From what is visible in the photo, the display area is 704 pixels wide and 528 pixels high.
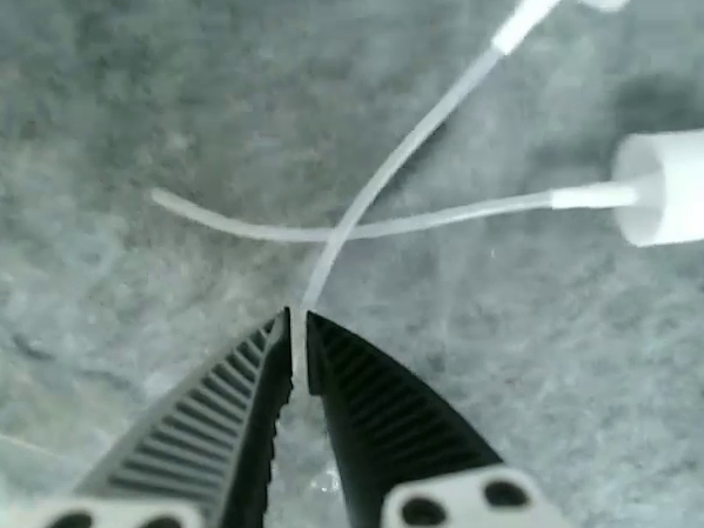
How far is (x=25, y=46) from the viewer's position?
10.6cm

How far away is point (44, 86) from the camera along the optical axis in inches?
4.30

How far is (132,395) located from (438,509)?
10.2 centimetres

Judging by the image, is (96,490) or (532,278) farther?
(532,278)

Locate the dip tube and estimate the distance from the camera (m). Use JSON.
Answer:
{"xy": [389, 175], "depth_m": 0.117}

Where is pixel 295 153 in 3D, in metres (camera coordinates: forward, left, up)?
(0.115, 0.012, 0.024)

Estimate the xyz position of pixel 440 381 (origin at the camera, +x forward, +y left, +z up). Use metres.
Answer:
(0.143, -0.024, -0.032)

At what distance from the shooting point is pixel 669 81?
0.108 metres

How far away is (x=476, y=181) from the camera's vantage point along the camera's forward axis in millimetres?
117

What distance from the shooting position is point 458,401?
146 mm

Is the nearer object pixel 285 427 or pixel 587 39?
pixel 587 39

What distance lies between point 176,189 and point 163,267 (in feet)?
0.065

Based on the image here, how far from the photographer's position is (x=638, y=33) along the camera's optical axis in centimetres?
10.4

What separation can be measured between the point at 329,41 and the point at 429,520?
0.284 feet

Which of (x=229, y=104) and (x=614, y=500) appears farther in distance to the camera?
(x=614, y=500)

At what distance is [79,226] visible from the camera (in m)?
0.123

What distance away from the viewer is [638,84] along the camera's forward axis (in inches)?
4.27

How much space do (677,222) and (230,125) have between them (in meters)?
0.090
